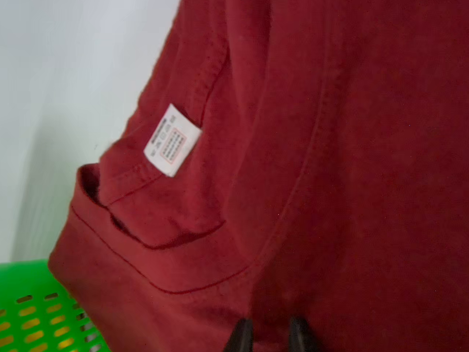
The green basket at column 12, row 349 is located 0.128 m from the end effector's fingertips.
